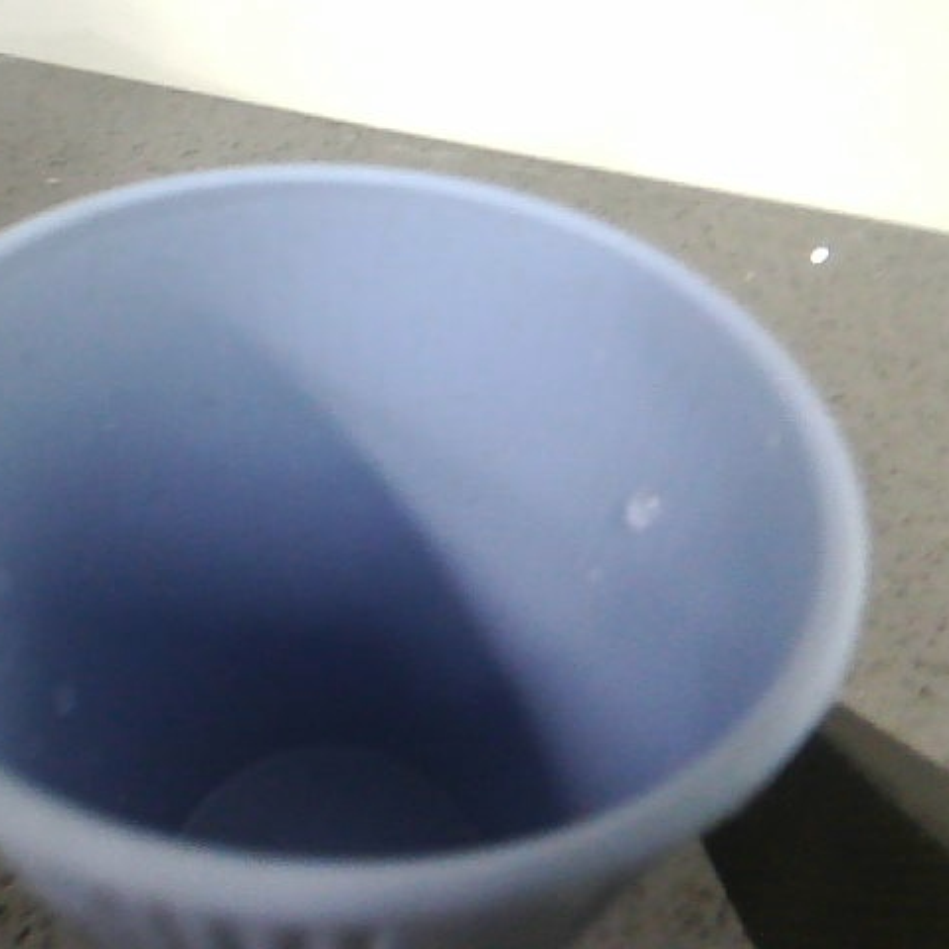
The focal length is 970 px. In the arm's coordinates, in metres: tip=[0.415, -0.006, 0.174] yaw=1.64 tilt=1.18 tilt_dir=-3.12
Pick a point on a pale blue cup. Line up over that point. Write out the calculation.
Pale blue cup: at (315, 536)
Where the gripper would land: (339, 895)
Gap right in the image ≈ -0.007 m
Gap up in the image ≈ 0.027 m
Image right, in the arm's axes = (cos(yaw), sin(yaw)) = (cos(1.64), sin(1.64)) = (-0.069, 0.998)
Image up, in the arm's axes = (-sin(yaw), cos(yaw)) = (-0.998, -0.069)
Move = gap right × image right + gap up × image up = -0.007 × (-0.069, 0.998) + 0.027 × (-0.998, -0.069) = (-0.026, -0.009) m
New position = tip + move = (0.415, -0.006) + (-0.026, -0.009) = (0.389, -0.015) m
Length of the move = √((-0.026)² + (-0.009)²) = 0.028 m
Lined up before moving (within 0.02 m)? 0.028 ≥ 0.02, so no
